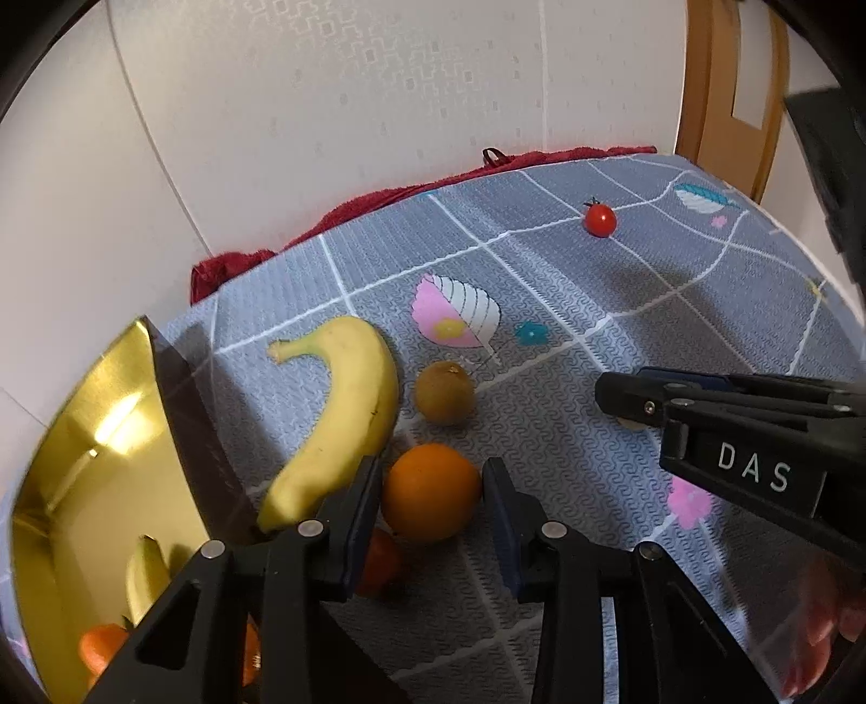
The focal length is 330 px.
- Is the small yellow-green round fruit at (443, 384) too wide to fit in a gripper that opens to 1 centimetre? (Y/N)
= Y.
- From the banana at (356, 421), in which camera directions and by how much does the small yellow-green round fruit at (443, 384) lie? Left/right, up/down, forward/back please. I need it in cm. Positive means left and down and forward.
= [-3.6, -1.5, 0.8]
